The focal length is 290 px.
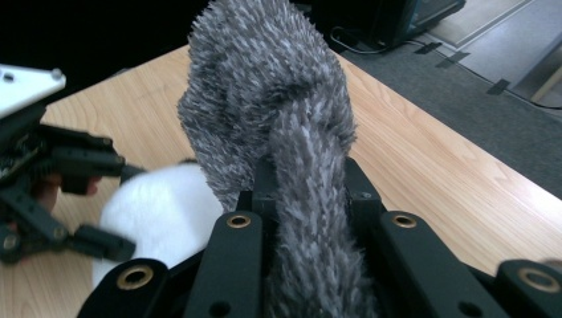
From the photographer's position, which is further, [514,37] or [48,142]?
[514,37]

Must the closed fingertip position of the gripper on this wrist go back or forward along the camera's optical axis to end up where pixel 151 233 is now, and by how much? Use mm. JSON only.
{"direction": "forward", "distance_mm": 75}

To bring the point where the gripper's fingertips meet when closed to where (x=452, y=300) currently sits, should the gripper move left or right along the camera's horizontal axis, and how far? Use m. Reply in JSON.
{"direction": "right", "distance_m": 0.020}

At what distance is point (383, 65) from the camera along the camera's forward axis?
1.42 meters

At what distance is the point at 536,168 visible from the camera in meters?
1.06

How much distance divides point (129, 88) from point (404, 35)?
4.500 ft

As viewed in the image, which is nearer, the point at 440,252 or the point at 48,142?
the point at 440,252

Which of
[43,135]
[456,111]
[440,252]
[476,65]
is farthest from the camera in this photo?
[476,65]

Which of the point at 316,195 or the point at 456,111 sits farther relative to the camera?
the point at 456,111

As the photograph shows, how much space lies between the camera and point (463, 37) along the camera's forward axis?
5.038 ft

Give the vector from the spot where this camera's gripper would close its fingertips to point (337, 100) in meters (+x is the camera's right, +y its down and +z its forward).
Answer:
(0.009, -0.025, -0.024)

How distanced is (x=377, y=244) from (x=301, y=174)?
0.085ft

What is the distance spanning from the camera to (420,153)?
0.34m

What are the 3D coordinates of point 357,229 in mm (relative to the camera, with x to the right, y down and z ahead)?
(20, 19, 76)

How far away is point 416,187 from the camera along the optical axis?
0.31 meters

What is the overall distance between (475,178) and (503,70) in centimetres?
142.6

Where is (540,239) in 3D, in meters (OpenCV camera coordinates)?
(0.252, 0.078, 0.278)

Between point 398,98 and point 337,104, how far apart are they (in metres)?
0.34

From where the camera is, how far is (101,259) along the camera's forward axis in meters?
0.18

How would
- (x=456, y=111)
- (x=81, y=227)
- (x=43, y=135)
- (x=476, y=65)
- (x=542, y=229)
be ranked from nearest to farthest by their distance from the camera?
(x=81, y=227), (x=43, y=135), (x=542, y=229), (x=456, y=111), (x=476, y=65)

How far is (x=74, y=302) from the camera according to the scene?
25.7 cm

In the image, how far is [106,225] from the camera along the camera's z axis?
0.20 metres

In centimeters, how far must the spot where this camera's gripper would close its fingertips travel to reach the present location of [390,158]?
25.4

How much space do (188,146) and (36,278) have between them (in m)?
0.19

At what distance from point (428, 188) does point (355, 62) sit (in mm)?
1250

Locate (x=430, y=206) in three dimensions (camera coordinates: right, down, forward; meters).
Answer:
(0.157, 0.050, 0.300)

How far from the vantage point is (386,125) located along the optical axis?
14.40 inches
